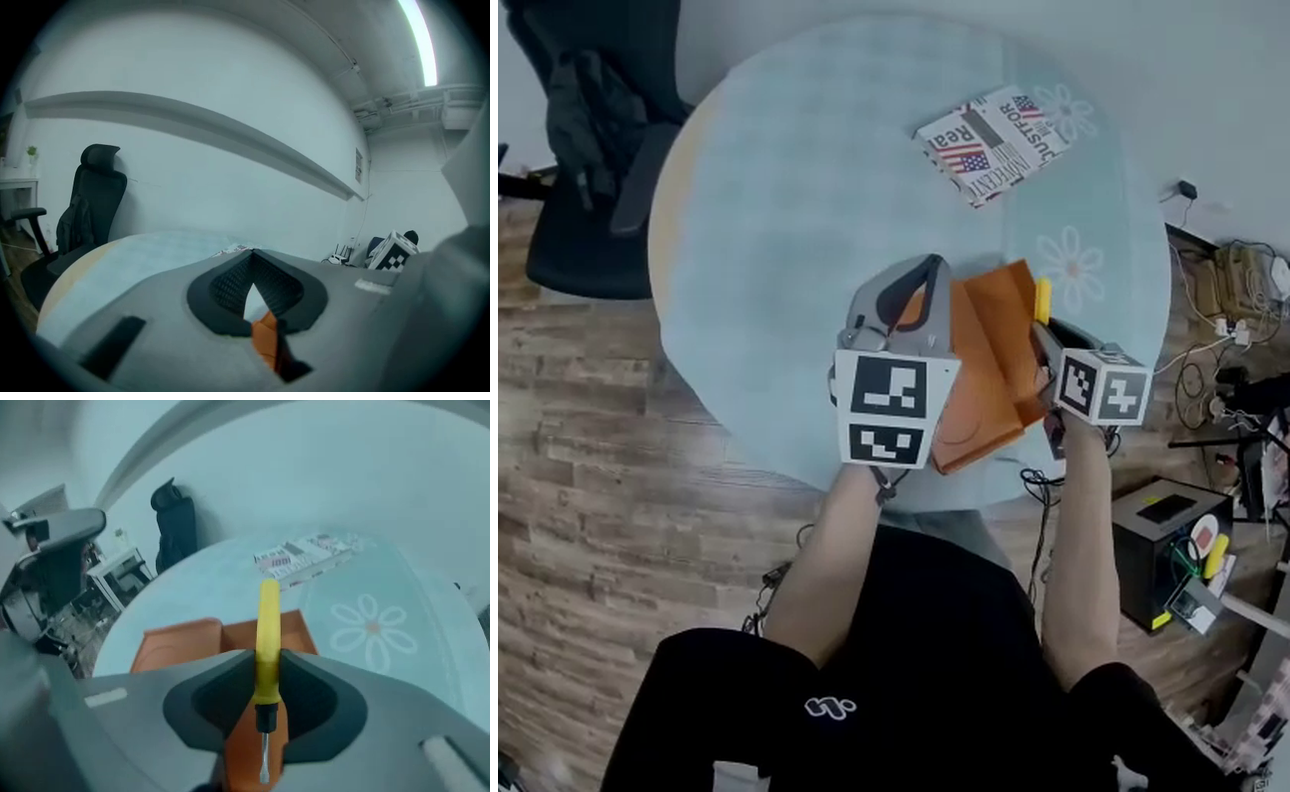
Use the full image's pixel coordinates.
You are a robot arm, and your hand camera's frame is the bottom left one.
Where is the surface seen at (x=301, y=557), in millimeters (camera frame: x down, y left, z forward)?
(-99, -145, 355)

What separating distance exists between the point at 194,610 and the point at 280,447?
0.739 m

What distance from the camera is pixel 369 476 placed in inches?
14.53

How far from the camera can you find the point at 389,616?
189mm

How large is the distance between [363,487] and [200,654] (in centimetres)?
79.0

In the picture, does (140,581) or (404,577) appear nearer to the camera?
(404,577)

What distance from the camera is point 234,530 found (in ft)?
2.842

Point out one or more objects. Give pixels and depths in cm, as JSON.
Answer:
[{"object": "handle", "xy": [267, 627], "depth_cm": 11.3}, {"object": "box", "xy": [179, 643], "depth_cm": 20.1}]

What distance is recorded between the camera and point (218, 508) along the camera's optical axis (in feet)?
2.674

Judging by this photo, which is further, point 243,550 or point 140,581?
point 140,581

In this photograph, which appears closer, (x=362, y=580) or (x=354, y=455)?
(x=362, y=580)

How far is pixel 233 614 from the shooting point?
326 mm

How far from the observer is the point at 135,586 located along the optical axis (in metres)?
2.615

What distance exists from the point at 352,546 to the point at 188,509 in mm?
826

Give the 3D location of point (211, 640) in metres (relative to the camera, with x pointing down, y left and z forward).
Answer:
(0.058, 0.043, 0.193)

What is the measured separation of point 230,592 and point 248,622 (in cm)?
19.7

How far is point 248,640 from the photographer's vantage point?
0.227 meters

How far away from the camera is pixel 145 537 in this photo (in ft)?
4.443
